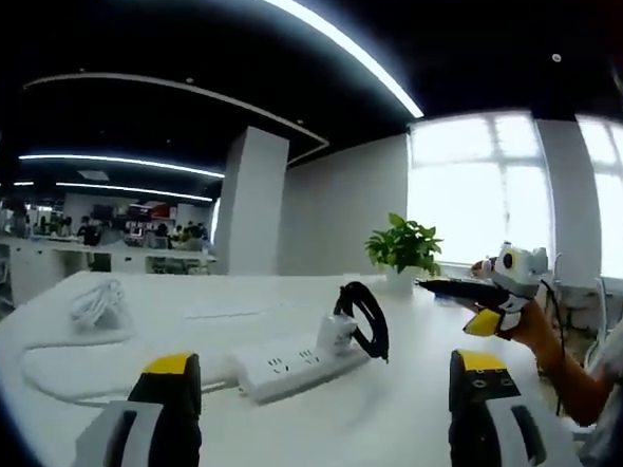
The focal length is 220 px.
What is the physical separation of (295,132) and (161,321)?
3303 millimetres

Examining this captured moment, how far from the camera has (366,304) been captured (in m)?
0.233

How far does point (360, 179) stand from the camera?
9.904ft

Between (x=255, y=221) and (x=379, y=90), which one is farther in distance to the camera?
(x=255, y=221)

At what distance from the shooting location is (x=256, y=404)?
0.561 feet

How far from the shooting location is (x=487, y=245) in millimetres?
1716

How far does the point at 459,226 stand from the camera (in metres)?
1.968

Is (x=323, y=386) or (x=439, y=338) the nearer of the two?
(x=323, y=386)

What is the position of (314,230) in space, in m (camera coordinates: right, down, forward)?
(0.042, -0.042, 3.559)

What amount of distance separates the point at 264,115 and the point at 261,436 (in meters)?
3.098

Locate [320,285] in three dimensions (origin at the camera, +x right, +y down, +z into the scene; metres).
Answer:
(0.040, 0.237, 0.997)

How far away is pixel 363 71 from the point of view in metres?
1.886

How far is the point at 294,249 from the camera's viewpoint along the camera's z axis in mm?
3858

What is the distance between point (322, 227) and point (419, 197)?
155.8cm

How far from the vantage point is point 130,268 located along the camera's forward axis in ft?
5.315

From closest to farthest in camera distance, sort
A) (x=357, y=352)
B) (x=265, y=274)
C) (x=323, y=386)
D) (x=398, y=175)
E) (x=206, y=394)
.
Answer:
(x=206, y=394) → (x=323, y=386) → (x=357, y=352) → (x=398, y=175) → (x=265, y=274)

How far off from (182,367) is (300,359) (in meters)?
0.189
